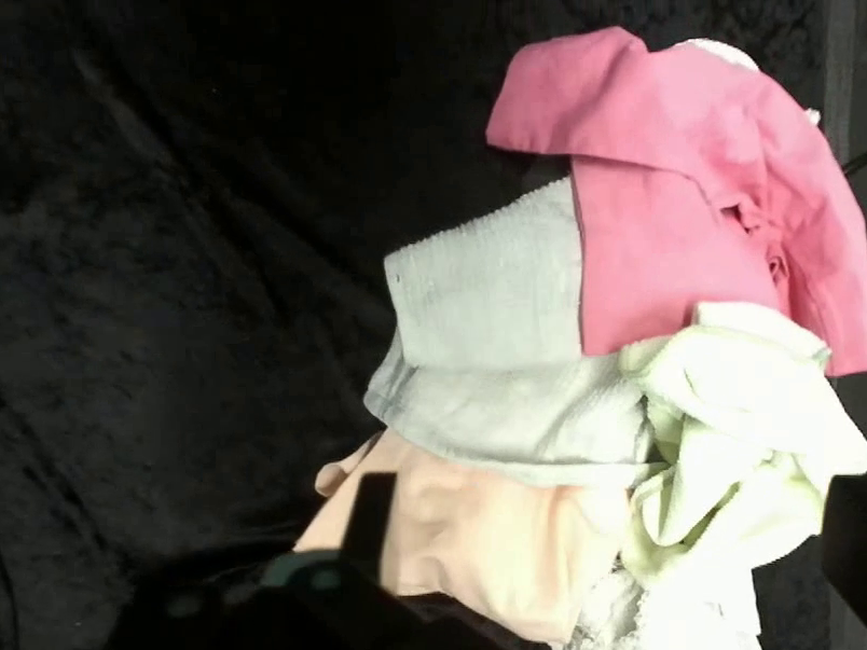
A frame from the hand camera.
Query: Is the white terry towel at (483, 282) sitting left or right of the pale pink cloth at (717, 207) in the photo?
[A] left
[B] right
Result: [A]
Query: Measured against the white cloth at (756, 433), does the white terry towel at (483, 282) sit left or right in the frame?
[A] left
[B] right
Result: [A]
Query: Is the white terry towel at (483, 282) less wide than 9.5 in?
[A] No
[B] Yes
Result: [B]
